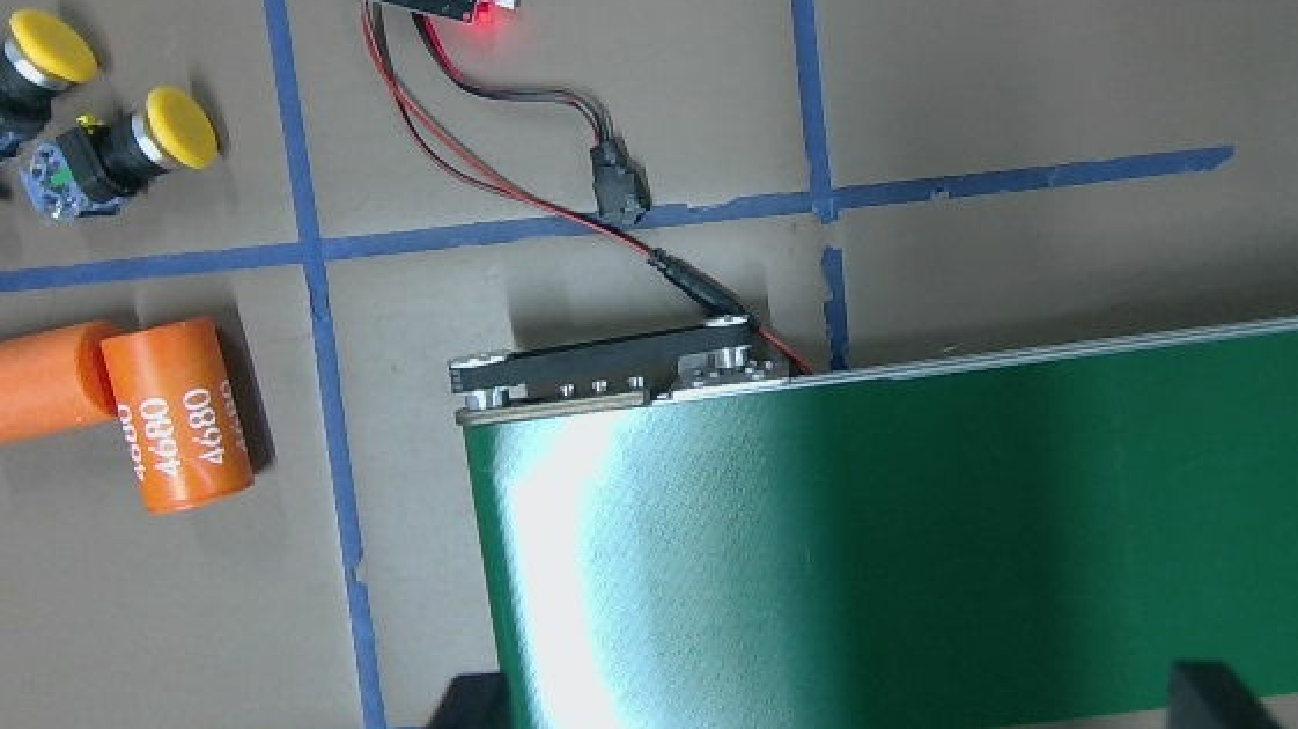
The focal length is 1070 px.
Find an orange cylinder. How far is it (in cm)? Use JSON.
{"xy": [167, 371], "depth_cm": 47.4}
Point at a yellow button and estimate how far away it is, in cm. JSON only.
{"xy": [49, 42], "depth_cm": 47.5}
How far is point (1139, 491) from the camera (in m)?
0.429
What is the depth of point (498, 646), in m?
0.448
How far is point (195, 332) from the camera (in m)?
0.484
